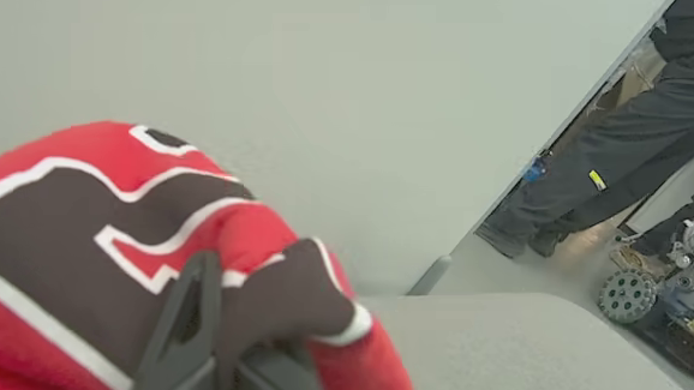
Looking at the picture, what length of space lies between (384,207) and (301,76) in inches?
13.43

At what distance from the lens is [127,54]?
0.516 m

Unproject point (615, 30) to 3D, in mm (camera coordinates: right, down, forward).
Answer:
(395, -247, 1009)

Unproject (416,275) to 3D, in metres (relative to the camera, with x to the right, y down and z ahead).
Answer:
(0.128, 0.156, 1.187)

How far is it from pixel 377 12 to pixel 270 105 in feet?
0.499

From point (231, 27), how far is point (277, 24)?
5.4cm

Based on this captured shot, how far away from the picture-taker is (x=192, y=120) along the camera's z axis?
0.610 metres

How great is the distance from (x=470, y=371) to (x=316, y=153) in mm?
335

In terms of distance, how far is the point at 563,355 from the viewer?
71.4 cm

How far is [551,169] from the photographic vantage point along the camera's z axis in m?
2.357

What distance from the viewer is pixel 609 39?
1.015m

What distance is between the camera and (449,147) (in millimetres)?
951

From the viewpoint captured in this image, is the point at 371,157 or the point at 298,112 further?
the point at 371,157

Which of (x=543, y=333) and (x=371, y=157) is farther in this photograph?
(x=371, y=157)

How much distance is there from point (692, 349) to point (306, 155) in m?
2.042

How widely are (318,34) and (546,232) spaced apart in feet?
6.570

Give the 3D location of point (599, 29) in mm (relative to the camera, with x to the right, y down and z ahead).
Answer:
(362, -242, 978)

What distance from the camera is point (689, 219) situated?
230.2 centimetres

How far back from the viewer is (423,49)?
76.1cm

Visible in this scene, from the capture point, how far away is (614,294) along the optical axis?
226.4 centimetres
